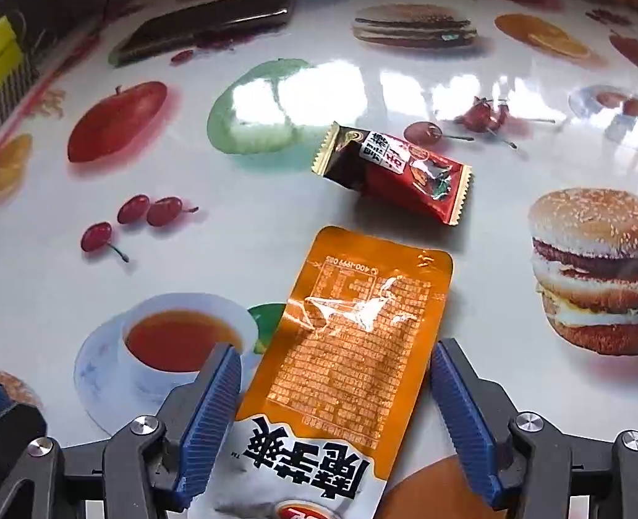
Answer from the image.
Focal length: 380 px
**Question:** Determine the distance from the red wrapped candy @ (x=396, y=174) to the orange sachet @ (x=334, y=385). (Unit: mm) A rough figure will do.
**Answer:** 82 mm.

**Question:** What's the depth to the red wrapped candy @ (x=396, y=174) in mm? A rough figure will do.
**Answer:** 144 mm.

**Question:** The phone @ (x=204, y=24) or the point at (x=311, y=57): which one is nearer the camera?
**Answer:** The point at (x=311, y=57).

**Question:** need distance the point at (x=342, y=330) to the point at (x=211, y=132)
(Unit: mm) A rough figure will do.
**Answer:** 136 mm.

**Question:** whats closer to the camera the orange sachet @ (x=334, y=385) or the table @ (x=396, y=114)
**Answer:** The orange sachet.

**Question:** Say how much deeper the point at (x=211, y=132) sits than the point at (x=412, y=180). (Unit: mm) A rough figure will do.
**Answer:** 51 mm.

